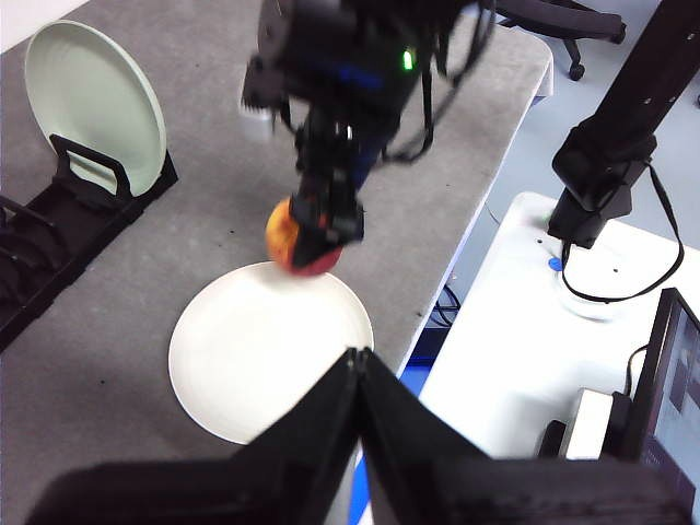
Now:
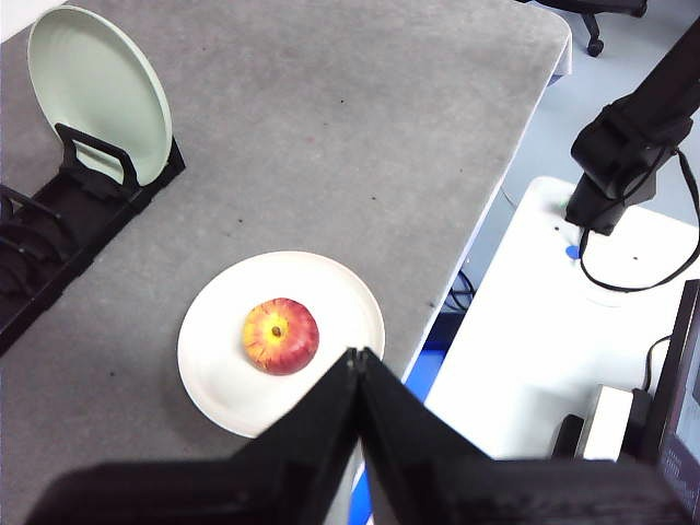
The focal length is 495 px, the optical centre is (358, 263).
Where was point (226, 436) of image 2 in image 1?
[218, 443]
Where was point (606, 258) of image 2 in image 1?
[586, 270]
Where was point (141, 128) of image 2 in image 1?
[136, 140]
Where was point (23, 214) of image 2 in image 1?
[16, 223]
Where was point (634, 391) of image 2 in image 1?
[614, 393]
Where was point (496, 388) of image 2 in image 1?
[482, 396]
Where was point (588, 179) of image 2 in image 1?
[569, 194]
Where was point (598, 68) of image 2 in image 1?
[580, 91]
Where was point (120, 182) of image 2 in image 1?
[113, 192]
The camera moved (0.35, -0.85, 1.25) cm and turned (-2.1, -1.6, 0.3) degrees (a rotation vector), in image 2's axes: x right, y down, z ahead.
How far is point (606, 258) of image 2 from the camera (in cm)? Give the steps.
Same point in image 1: (586, 270)
Lens distortion: small
Corrected for the turn = (586, 270) rotated by (2.1, 1.6, -0.3) degrees = (603, 251)
Disparity in y = 251 - 258 = -7 px, too small to triangulate
Depth by eye ~ 57.0 cm
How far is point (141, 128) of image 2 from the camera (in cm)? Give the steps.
Same point in image 1: (136, 140)
Lens distortion: small
Corrected for the turn = (136, 140) rotated by (2.1, 1.6, -0.3) degrees = (150, 123)
Disparity in x = 150 - 141 = 9 px, too small to triangulate
Depth by eye ~ 55.9 cm
